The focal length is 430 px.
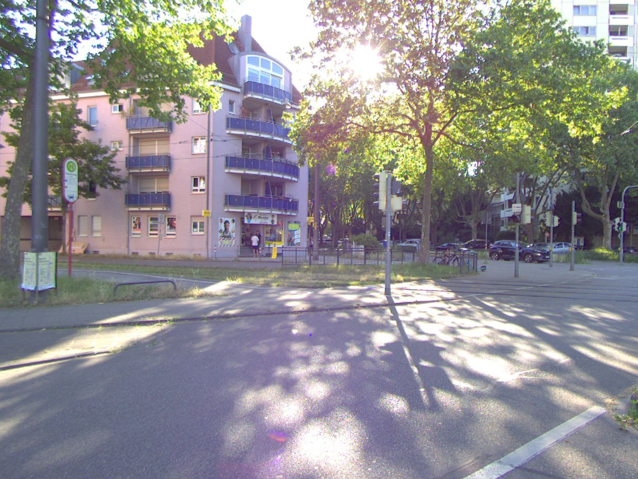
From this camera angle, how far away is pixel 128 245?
107 feet

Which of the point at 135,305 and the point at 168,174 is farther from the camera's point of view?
the point at 168,174

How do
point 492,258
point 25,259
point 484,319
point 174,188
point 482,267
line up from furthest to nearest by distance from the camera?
point 174,188, point 492,258, point 482,267, point 25,259, point 484,319

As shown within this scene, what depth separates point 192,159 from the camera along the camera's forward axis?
102 ft

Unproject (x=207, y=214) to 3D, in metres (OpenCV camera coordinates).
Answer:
(-7.96, -1.71, 30.67)

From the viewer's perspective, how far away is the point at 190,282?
1255 centimetres

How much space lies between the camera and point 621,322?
8.22 meters

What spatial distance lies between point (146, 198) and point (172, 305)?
24.1m

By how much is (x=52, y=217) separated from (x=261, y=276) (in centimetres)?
3542

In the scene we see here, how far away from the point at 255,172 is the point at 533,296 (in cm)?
2480

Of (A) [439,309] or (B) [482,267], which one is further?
(B) [482,267]

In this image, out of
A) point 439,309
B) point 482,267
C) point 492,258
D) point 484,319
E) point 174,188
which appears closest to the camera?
point 484,319

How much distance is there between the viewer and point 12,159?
40.3 ft

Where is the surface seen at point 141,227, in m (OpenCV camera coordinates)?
(-13.28, -0.84, 32.28)

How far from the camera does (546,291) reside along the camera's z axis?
12.9 meters

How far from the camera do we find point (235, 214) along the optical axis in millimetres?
32153

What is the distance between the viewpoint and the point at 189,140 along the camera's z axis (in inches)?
1227

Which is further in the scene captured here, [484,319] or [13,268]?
[13,268]

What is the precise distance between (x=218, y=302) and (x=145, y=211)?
24.8m

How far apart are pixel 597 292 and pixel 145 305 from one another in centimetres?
1250

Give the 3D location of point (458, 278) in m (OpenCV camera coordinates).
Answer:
(5.47, 1.46, 16.75)

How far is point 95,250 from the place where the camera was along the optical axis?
2984 centimetres

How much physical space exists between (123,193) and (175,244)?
5.41 m
